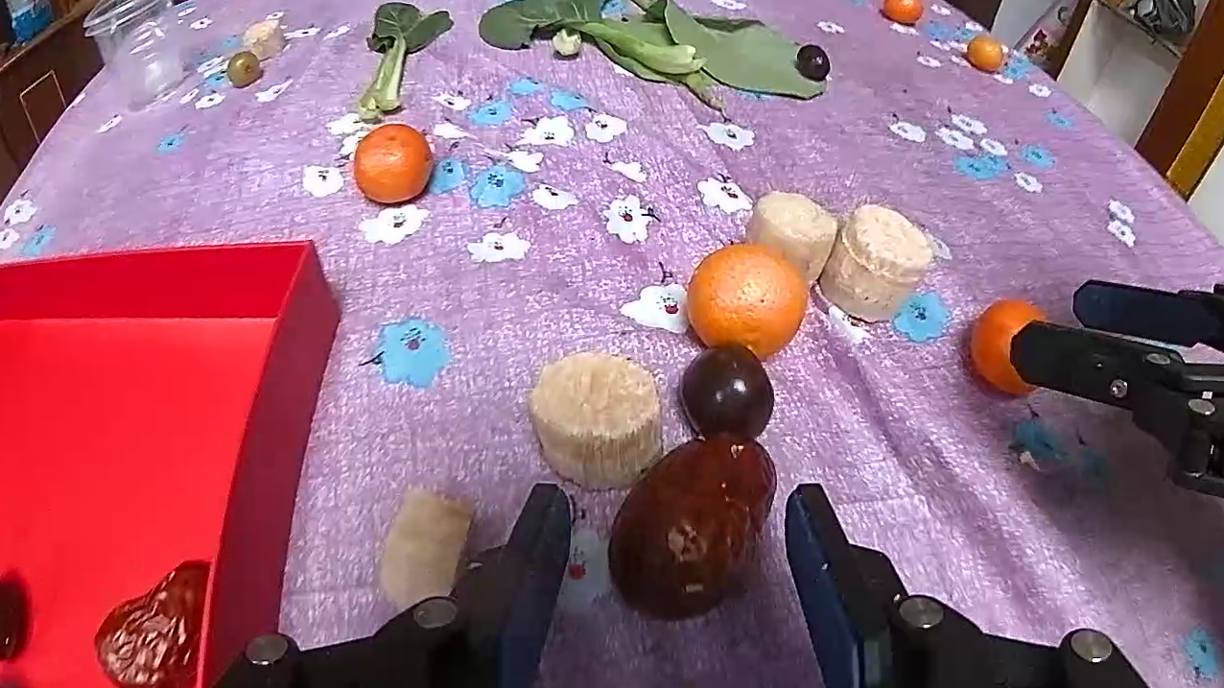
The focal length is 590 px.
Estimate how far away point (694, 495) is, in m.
0.126
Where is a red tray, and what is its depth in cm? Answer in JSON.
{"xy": [181, 427], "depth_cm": 13.6}
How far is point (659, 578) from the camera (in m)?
0.118
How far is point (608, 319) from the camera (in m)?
0.186
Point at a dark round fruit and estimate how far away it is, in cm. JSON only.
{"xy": [725, 388], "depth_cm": 15.4}
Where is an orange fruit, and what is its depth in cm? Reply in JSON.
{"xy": [746, 293], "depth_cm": 16.4}
